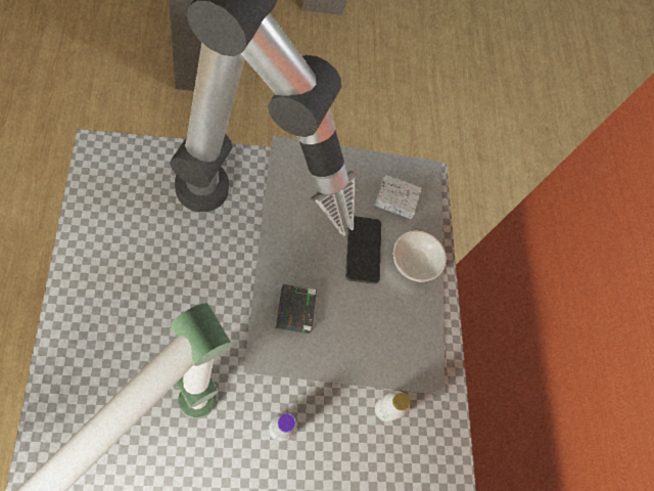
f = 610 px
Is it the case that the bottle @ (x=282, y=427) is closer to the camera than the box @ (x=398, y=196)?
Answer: Yes.
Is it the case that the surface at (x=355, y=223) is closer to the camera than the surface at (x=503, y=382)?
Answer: Yes.
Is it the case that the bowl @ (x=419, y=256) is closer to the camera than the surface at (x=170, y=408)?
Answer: No.
